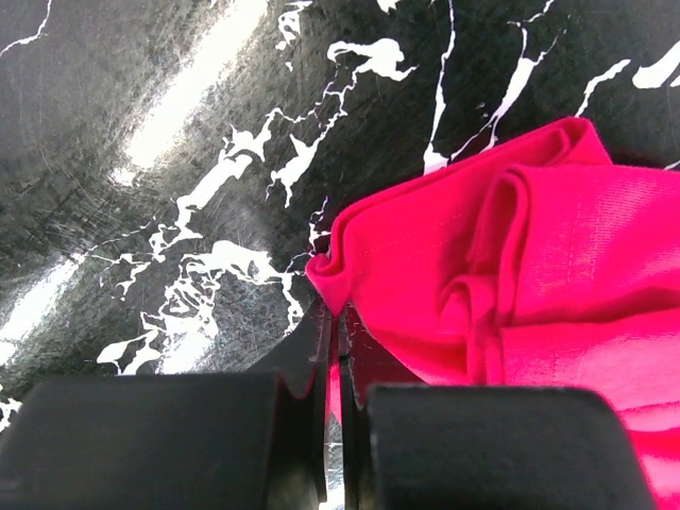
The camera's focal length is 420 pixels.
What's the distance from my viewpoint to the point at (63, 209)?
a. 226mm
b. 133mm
b
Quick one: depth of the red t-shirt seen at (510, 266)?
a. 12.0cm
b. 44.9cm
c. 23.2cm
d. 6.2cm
a
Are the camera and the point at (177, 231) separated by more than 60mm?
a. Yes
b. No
a
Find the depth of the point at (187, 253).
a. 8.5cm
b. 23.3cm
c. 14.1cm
c
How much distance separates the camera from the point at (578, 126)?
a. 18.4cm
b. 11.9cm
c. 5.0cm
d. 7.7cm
b
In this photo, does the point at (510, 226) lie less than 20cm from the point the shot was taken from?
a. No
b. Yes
b
